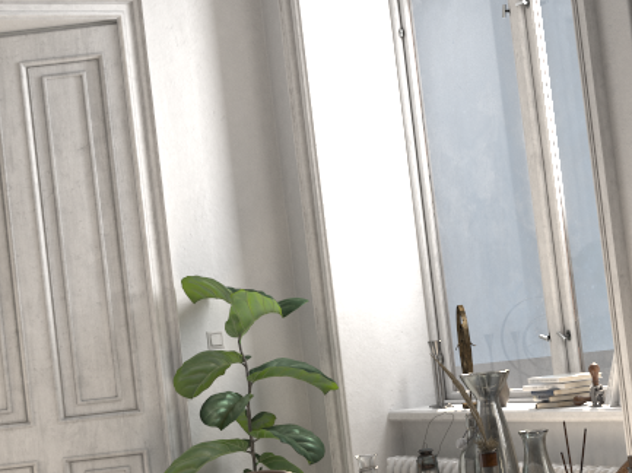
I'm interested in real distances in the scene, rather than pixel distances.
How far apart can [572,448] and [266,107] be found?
7.34 ft

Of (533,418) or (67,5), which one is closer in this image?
(533,418)

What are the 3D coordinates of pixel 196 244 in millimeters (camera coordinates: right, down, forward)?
(-541, 36, 5830)

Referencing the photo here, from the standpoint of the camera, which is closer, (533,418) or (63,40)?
(533,418)

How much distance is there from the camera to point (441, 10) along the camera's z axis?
574 cm

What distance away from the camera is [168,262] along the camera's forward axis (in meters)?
5.72

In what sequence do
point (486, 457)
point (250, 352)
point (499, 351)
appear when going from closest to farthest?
point (486, 457)
point (499, 351)
point (250, 352)

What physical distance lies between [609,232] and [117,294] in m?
2.43

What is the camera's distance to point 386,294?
582 cm

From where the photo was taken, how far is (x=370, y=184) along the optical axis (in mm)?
5854

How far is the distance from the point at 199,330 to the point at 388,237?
95cm

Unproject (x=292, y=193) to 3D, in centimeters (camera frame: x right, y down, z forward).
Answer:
(-11, -20, 598)

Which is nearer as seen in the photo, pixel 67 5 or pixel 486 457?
pixel 486 457

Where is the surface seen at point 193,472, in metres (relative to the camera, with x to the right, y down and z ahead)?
(-0.52, 1.00, 5.43)

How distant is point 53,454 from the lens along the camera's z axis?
5.61m

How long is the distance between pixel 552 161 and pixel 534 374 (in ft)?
2.85

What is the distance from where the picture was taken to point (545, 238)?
5.12 meters

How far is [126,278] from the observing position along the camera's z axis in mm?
5701

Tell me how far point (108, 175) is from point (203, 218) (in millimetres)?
469

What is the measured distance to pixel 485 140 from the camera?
5.51 meters

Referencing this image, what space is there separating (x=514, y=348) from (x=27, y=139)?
231cm

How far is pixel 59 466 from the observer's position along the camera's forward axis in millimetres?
5606

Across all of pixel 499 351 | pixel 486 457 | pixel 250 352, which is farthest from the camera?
pixel 250 352
